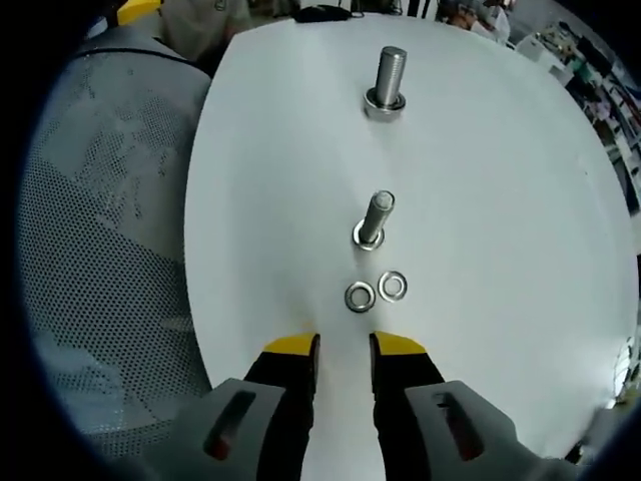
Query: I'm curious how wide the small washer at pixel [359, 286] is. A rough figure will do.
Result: 19mm
